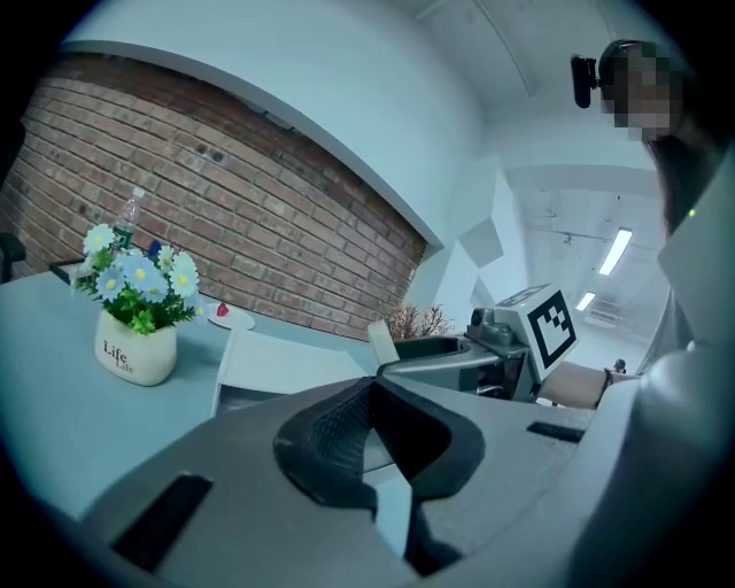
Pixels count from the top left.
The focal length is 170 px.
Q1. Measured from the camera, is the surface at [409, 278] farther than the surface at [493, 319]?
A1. yes

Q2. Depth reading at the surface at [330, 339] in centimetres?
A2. 70.1

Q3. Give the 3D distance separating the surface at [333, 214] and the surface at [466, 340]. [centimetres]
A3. 67.6

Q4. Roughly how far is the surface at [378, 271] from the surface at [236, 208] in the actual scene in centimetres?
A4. 66.2

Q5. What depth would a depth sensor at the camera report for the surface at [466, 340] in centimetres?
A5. 17.2

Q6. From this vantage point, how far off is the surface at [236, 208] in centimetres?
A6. 46.6

